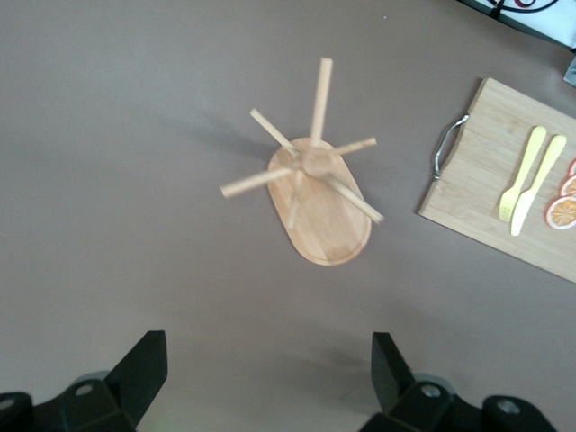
* **lens-to-bamboo cutting board at [468, 193] distance:** 57.4 centimeters
* **depth reading for the wooden rack at [319, 207]:** 57.6 centimeters
* **point [124, 70] depth (from camera):** 54.2 centimeters
